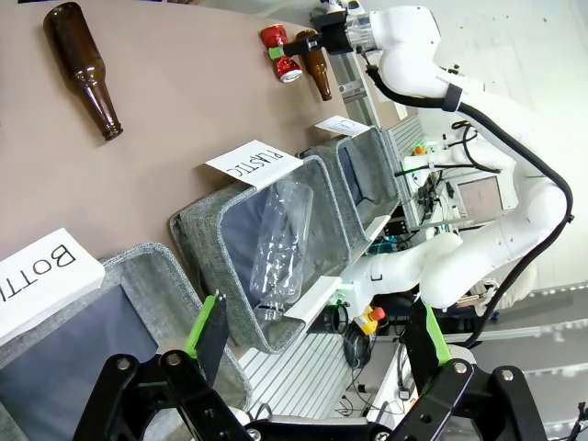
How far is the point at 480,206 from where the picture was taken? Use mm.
2475 mm.
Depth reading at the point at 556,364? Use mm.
2068 mm.
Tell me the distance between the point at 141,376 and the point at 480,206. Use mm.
2881 mm.
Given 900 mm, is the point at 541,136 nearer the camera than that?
Yes.
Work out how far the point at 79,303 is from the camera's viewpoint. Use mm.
308 mm.
